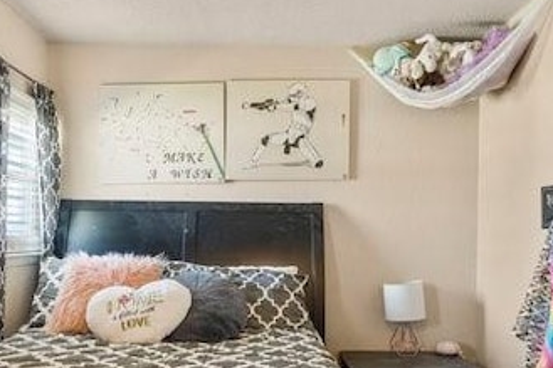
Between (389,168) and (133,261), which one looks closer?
(133,261)

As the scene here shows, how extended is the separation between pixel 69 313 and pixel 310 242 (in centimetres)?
146

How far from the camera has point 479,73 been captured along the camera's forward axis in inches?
122

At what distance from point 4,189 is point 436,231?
2.48 meters

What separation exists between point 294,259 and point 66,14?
1.89 metres

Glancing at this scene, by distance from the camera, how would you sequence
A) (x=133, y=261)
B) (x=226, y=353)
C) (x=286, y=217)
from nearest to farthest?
(x=226, y=353), (x=133, y=261), (x=286, y=217)

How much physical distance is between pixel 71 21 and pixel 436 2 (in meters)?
1.98

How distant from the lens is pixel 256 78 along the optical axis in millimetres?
3717

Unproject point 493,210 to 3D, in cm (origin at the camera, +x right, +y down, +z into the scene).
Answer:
(126, 16, 342)

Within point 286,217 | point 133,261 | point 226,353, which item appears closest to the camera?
point 226,353

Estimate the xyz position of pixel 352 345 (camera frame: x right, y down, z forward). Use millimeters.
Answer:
(466, 1000, 3559)

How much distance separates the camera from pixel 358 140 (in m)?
3.69

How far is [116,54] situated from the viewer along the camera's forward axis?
3.74 meters

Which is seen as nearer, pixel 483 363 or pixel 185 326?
pixel 185 326

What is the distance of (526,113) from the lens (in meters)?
3.03

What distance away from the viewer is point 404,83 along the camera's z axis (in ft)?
11.2

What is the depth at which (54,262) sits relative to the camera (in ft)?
10.6

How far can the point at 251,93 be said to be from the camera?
12.1 feet

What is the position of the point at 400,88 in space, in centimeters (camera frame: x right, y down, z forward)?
(71, -54, 342)

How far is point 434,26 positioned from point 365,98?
591mm

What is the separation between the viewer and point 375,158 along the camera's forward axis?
368cm

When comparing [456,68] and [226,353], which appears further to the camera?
[456,68]

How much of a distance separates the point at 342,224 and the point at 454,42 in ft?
4.10
